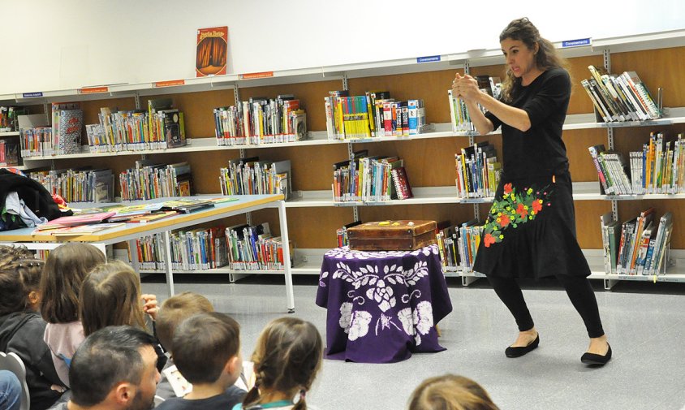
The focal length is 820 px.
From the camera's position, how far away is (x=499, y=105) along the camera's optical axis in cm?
355

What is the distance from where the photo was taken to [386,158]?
573 cm

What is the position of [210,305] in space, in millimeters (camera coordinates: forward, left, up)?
(2658, 427, -326)

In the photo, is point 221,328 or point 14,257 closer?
point 221,328

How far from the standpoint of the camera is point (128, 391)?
6.88 ft

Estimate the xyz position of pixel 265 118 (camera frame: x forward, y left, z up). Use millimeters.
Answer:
(5938, 555, 628)

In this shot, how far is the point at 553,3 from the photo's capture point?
207 inches

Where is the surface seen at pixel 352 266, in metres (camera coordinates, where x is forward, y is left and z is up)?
(4.12, -0.05, -0.31)

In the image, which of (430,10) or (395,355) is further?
(430,10)

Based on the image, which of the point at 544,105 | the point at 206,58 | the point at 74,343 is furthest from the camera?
the point at 206,58

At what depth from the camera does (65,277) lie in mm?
2877

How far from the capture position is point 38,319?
2834 mm

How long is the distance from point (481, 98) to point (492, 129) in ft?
1.28

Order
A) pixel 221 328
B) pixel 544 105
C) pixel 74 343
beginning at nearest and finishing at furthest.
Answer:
pixel 221 328 < pixel 74 343 < pixel 544 105

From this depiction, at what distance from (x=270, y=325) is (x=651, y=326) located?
2862 mm

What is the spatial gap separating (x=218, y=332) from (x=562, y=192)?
6.88ft

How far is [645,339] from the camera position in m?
4.07

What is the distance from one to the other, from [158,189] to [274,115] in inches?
50.5

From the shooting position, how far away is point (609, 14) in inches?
201

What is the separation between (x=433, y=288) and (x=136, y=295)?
1.92 m

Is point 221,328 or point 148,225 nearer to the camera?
point 221,328

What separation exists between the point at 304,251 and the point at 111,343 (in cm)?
425

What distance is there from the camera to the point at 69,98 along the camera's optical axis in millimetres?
7207
